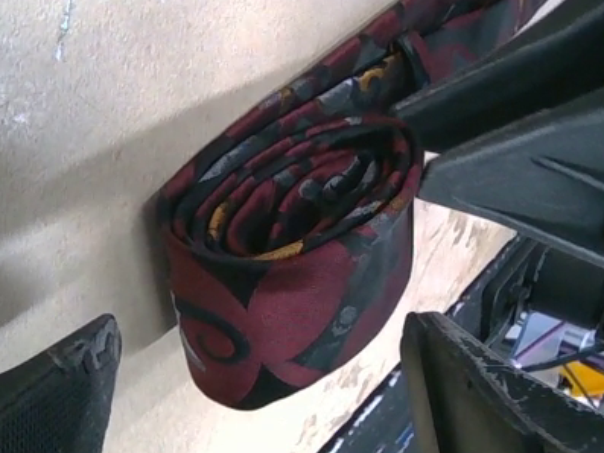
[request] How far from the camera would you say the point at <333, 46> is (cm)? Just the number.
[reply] 22.6
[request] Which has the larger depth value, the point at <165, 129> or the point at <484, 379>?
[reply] point at <165, 129>
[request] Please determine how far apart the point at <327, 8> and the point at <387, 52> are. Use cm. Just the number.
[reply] 3.5
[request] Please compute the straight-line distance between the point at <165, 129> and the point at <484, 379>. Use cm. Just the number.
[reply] 10.7
